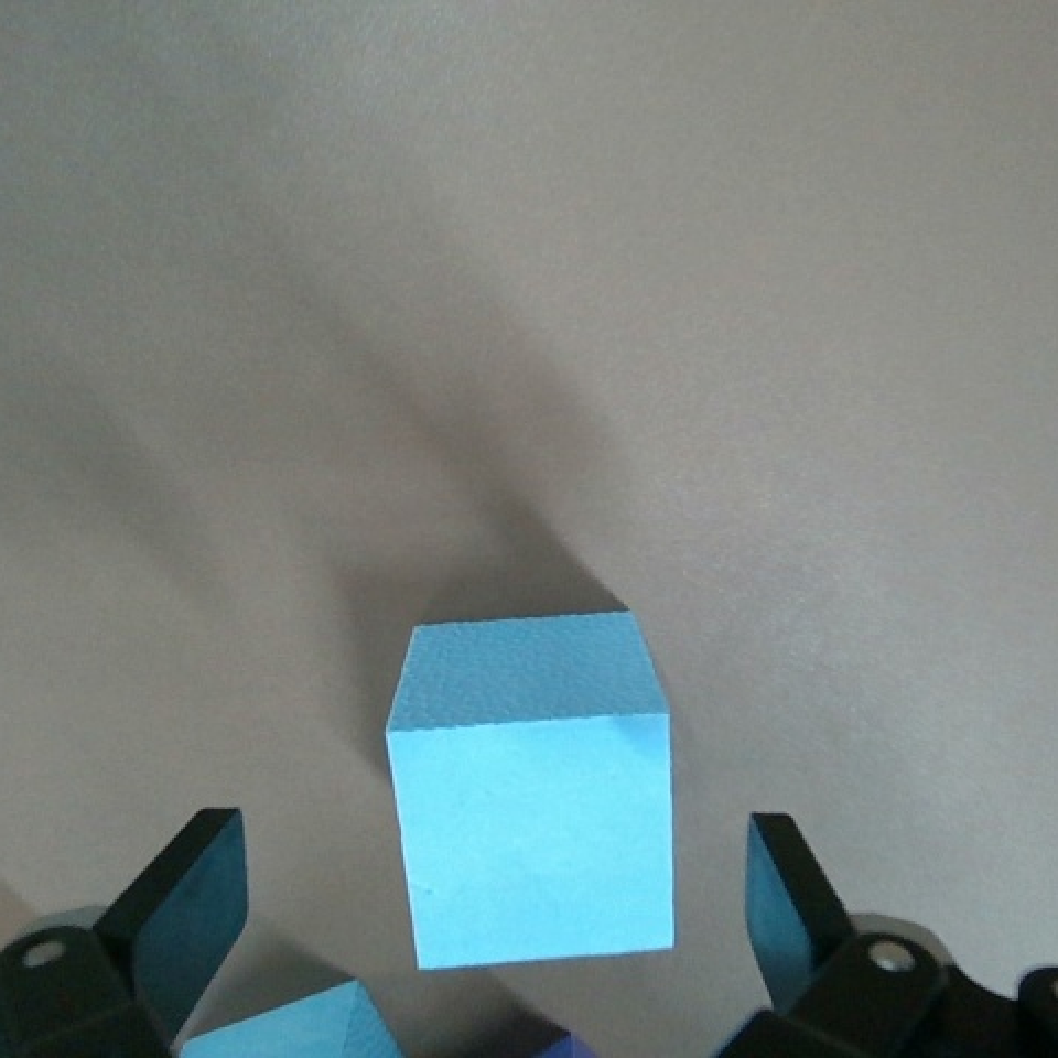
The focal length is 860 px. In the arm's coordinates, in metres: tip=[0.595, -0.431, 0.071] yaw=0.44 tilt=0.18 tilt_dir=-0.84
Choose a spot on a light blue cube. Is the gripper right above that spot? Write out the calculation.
Light blue cube: pixel (532, 818)
Spot straight below the gripper: (496, 807)
Gap right in the image ≈ 0.008 m
Gap up in the image ≈ -0.004 m
Image right, in the arm's axes = (cos(yaw), sin(yaw)) = (cos(0.44), sin(0.44)) = (0.905, 0.426)
Image up, in the arm's axes = (-sin(yaw), cos(yaw)) = (-0.426, 0.905)
Move = gap right · image right + gap up · image up = 0.008 · (0.905, 0.426) + (-0.004) · (-0.426, 0.905) = (0.009, 0.000) m
Target = tip + move = (0.595, -0.431) + (0.009, 0.000) = (0.604, -0.431) m
Distance to move = √(0.009² + 0.000²) = 0.009 m
Lined up (within 0.02 m)? 0.009 < 0.02, so yes
